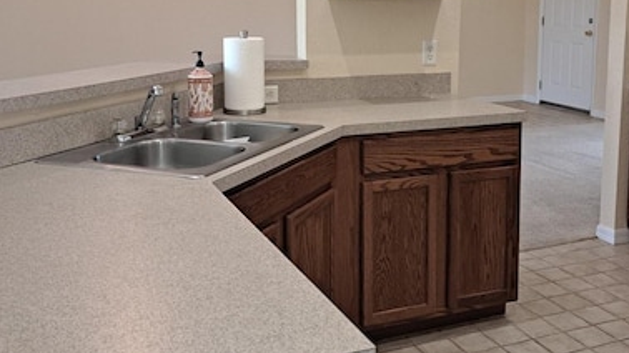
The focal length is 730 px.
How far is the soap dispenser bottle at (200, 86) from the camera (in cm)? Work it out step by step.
Edges: (199, 50), (201, 121)
Real span ≈ 24.9 cm
Span in the image = √((201 - 199)² + (121 - 50)²) = 71 px
Distance from the camera = focal length × real span / span in the image = 730 × 24.9 / 71 = 256.0 cm
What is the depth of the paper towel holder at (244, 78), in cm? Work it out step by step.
Edges: (243, 30), (244, 115)
Real span ≈ 31.8 cm
Span in the image = √((244 - 243)² + (115 - 30)²) = 85 px
Distance from the camera = focal length × real span / span in the image = 730 × 31.8 / 85 = 273.1 cm
